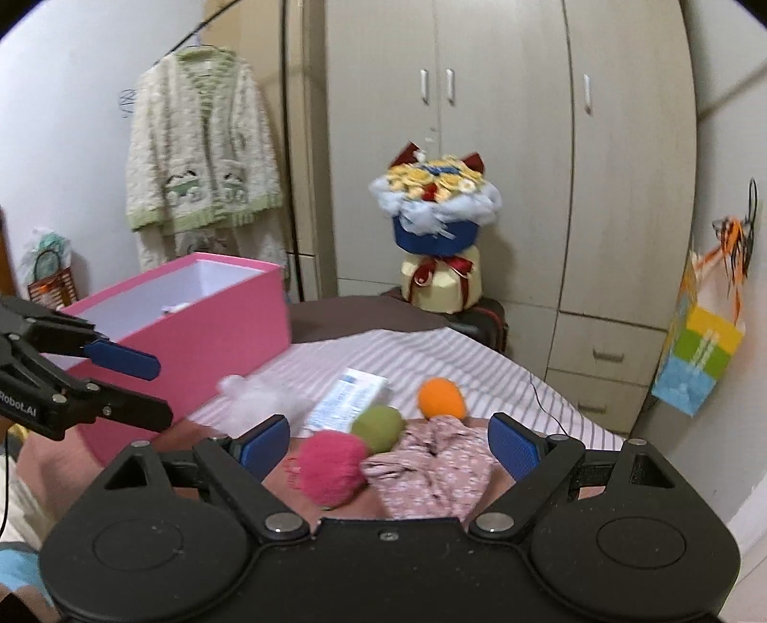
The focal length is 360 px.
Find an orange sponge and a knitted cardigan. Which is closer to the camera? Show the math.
Orange sponge: pixel (440, 397), depth ≈ 31.0 cm
Knitted cardigan: pixel (201, 158), depth ≈ 91.6 cm
Depths: 31.0 < 91.6
Closer to the camera: orange sponge
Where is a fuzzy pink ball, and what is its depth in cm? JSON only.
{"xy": [329, 477], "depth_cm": 23.5}
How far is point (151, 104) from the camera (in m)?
0.731
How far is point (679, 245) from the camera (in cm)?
66.8
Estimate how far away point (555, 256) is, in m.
0.847
